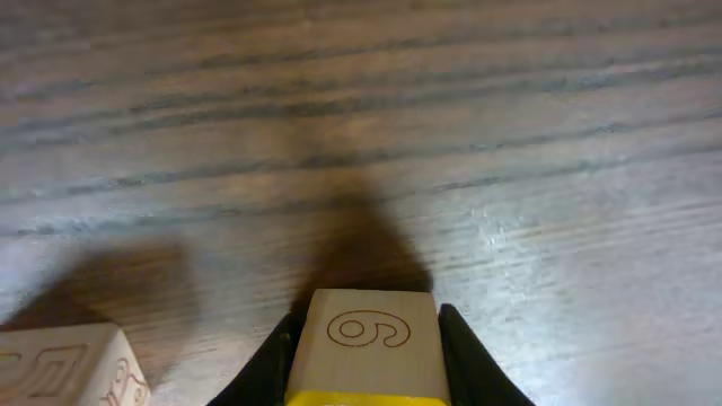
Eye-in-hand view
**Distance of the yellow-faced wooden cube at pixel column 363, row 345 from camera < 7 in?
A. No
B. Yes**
B. Yes

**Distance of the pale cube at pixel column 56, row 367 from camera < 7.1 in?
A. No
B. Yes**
B. Yes

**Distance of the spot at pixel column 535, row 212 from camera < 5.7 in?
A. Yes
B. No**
A. Yes

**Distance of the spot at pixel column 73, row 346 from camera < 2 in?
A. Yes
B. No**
B. No

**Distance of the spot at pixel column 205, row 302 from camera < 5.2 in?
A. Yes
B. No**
A. Yes

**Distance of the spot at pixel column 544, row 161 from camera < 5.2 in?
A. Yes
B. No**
A. Yes

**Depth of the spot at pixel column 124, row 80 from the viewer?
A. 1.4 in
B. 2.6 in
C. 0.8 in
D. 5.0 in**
B. 2.6 in

